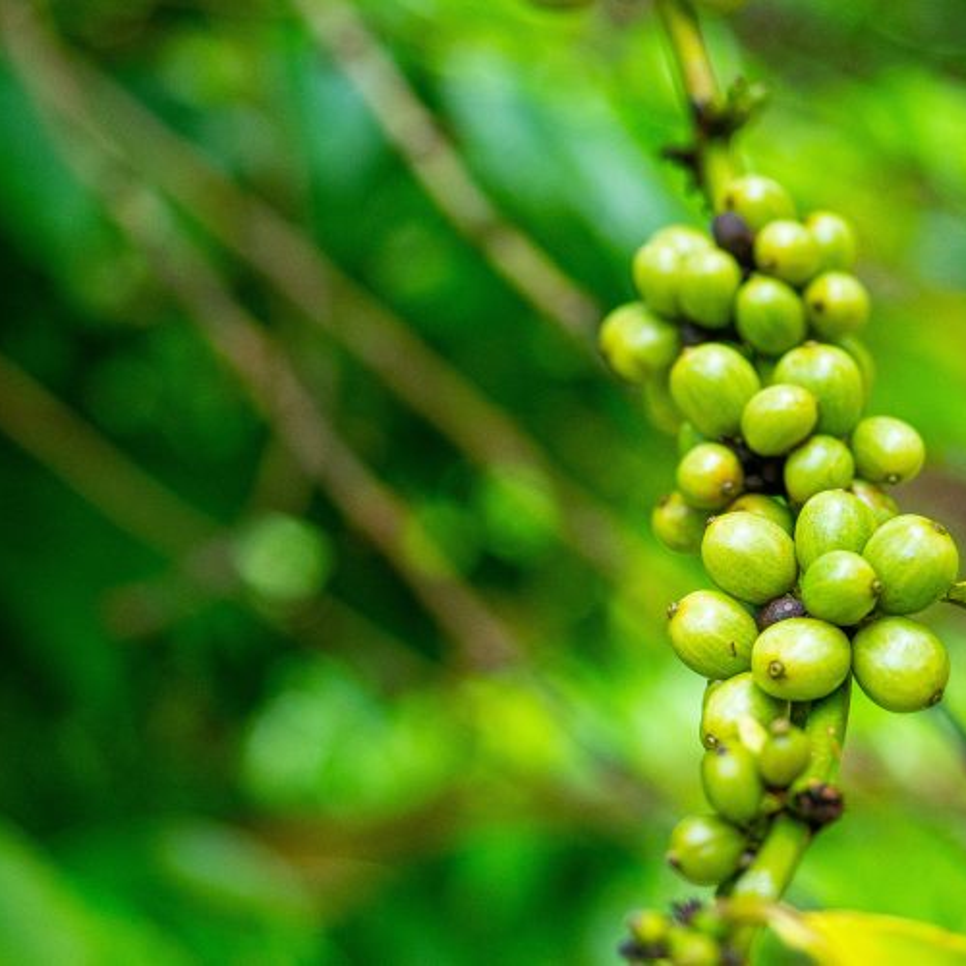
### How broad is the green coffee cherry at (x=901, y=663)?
11 mm

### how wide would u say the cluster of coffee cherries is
39 mm

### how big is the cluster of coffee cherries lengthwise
109 mm

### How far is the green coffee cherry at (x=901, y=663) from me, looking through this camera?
248 mm

